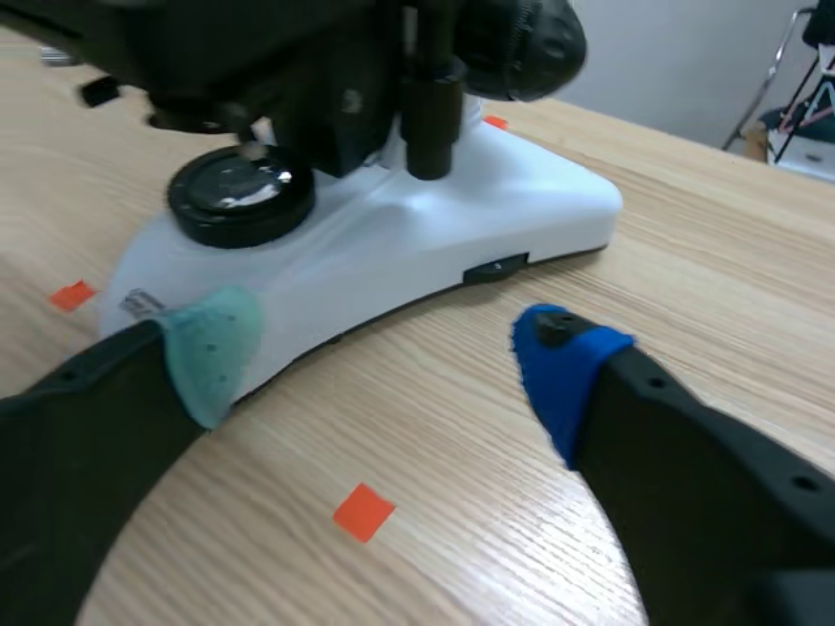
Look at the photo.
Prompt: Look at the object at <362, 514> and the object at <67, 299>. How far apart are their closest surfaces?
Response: 0.20 m.

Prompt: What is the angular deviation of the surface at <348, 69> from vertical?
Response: 10°.

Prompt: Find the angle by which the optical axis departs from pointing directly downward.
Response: 41°.

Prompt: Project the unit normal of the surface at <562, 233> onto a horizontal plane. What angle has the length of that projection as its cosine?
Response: 8°.

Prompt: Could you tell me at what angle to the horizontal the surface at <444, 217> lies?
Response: 34°.

